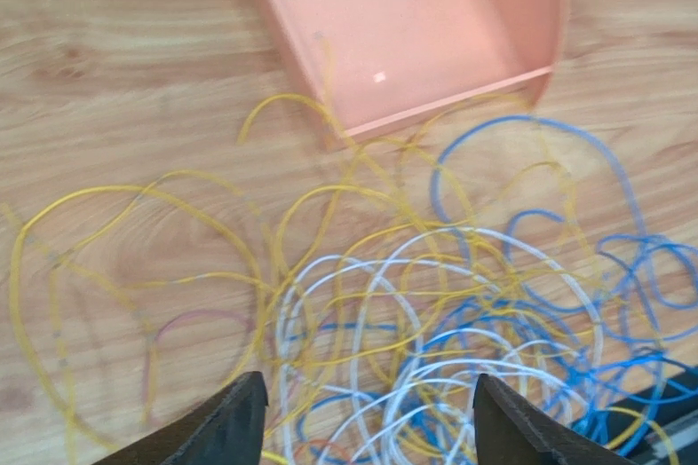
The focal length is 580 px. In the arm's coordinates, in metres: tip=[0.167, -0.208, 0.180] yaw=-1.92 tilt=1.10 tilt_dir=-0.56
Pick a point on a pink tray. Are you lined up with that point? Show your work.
Pink tray: at (409, 53)
Spot straight below the gripper: (251, 408)
Offset right in the picture ≈ 0.089 m
Offset up in the picture ≈ 0.227 m
Picture right, in the arm's axes = (cos(yaw), sin(yaw)) = (cos(-1.92), sin(-1.92)) = (-0.342, -0.940)
Picture up, in the arm's axes = (-sin(yaw), cos(yaw)) = (0.940, -0.342)
Move = offset right × picture right + offset up × picture up = 0.089 × (-0.342, -0.940) + 0.227 × (0.940, -0.342) = (0.183, -0.161) m
Goal = tip + move = (0.167, -0.208) + (0.183, -0.161) = (0.350, -0.369) m
Length of the move = √(0.183² + (-0.161)²) = 0.244 m
Lined up (within 0.02 m)? 0.244 ≥ 0.02, so no
